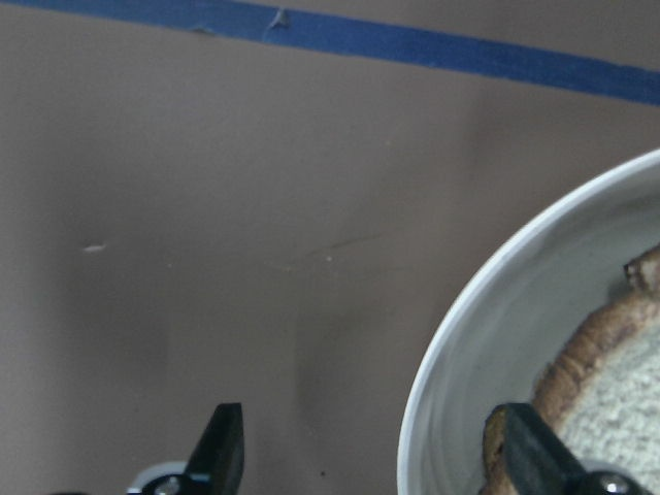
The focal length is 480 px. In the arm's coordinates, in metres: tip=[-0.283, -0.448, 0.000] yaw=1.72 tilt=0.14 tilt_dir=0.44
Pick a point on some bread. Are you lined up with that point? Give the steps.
Bread: at (596, 396)
Where the gripper would land: (366, 400)
Offset right in the image ≈ 0.068 m
Offset up in the image ≈ 0.015 m
Image right, in the arm's axes = (cos(yaw), sin(yaw)) = (cos(1.72), sin(1.72)) = (-0.149, 0.989)
Image up, in the arm's axes = (-sin(yaw), cos(yaw)) = (-0.989, -0.149)
Move = offset right · image right + offset up · image up = 0.068 · (-0.149, 0.989) + 0.015 · (-0.989, -0.149) = (-0.025, 0.065) m
New position = tip + move = (-0.283, -0.448) + (-0.025, 0.065) = (-0.308, -0.383) m
Distance to move = √((-0.025)² + 0.065²) = 0.070 m
Lined up (within 0.02 m)? 0.070 ≥ 0.02, so no
